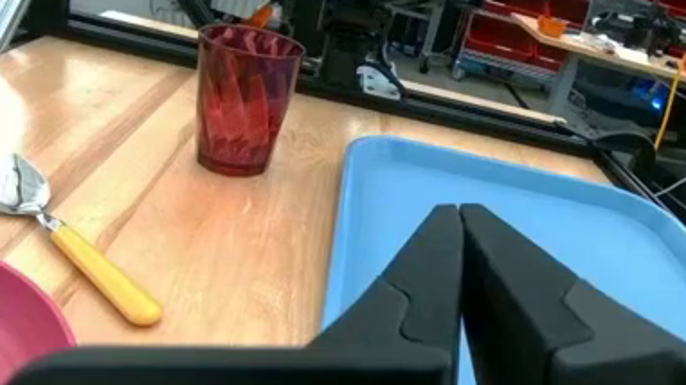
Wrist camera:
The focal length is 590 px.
Q: Swinging the camera to the right, is the spoon at (9, 186) lost from view earlier or later than the middle of the current shot?
A: Earlier
Q: If this photo were rotated 90 degrees clockwise, would the spoon at (9, 186) end up nearer the bottom or top?
A: Top
